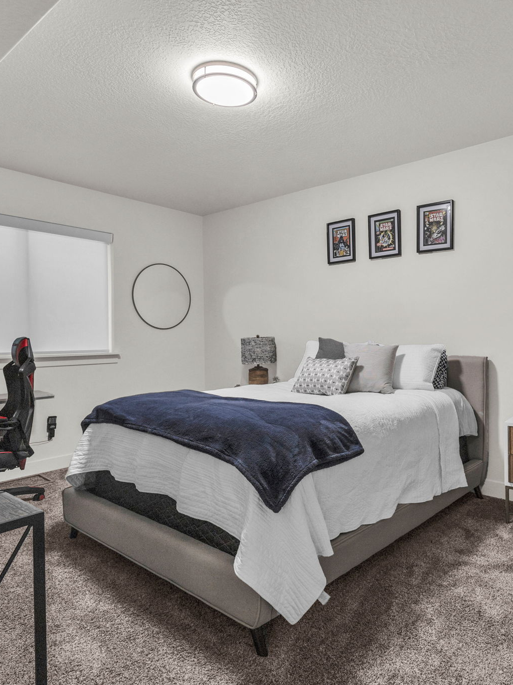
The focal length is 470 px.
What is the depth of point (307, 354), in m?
3.904
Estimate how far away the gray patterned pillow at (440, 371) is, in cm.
335.7
